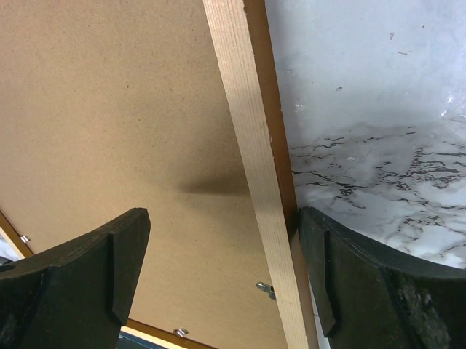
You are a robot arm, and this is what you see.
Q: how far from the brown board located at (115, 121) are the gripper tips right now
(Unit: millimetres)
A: 85
